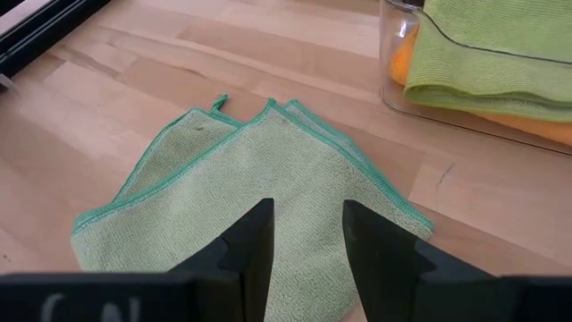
To get the lime green towel @ <463, 79> out of the picture by the longest sideways route, do I slide it left or right? -> left
Someone directly behind the camera, looking where it looks, wants to face the lime green towel @ <463, 79>. Should they turn left or right? -> right
If we cropped this photo down to only its left half, would the part of the cloth @ <555, 131> still be in it? -> no
Which way should the gripper drift, right or left, to steer clear of the cloth @ <555, 131>? -> left
